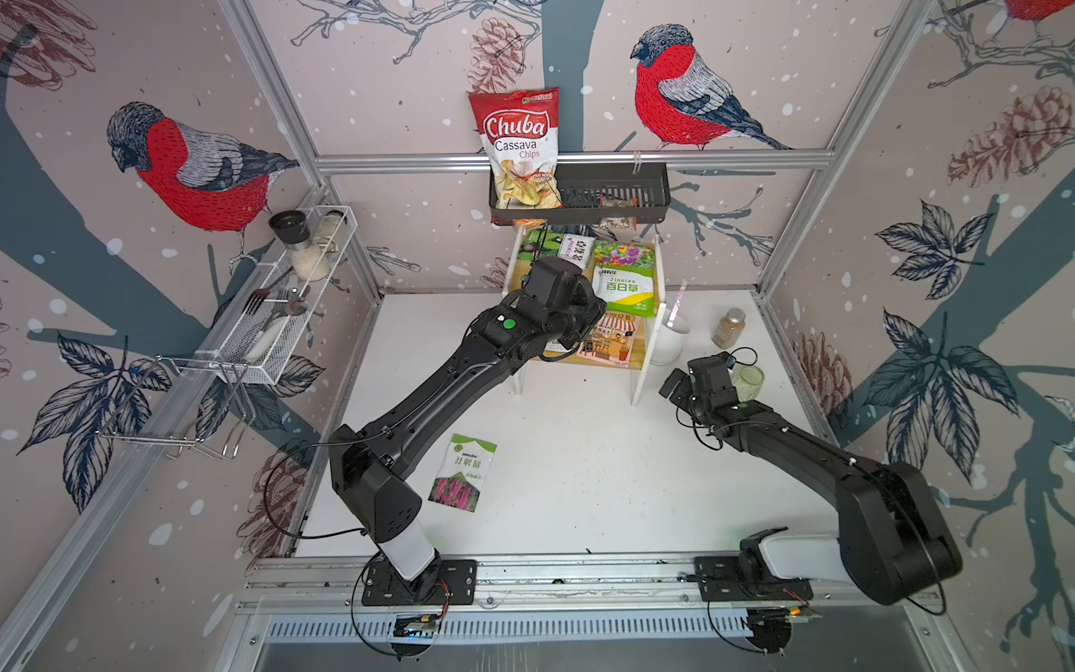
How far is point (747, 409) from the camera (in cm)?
65.3
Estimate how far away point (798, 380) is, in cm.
108.1
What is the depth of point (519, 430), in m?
0.951
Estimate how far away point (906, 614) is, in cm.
72.0
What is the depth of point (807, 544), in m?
0.551
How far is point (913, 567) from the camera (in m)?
0.422
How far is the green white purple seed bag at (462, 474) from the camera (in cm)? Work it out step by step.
Physical size ≈ 14.5 cm
Edges: (452, 508), (473, 440)
Apparent size = √((473 − 452)² + (508 − 440)²) = 71 px
Focal length ≈ 410 px
Distance = focal length × physical size / apparent size = 410 × 14.5 / 71 = 83.7 cm
